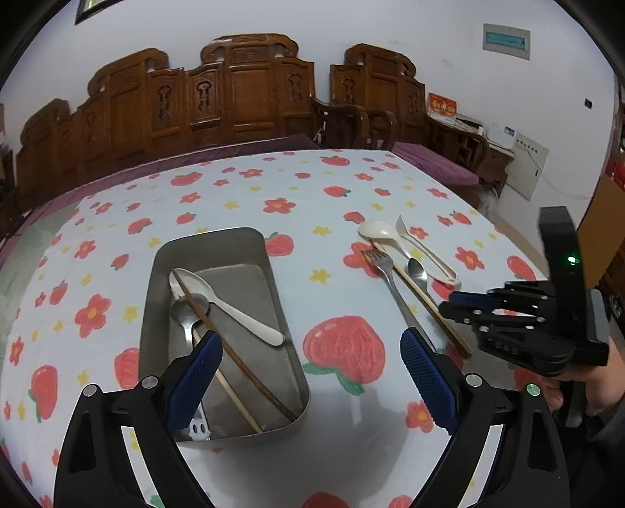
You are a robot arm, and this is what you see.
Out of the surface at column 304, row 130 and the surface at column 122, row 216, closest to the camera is the surface at column 122, row 216.
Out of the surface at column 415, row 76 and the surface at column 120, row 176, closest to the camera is the surface at column 120, row 176.
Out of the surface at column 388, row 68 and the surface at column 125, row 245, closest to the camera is the surface at column 125, row 245.
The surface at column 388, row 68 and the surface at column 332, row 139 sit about 79.2 centimetres from each other.
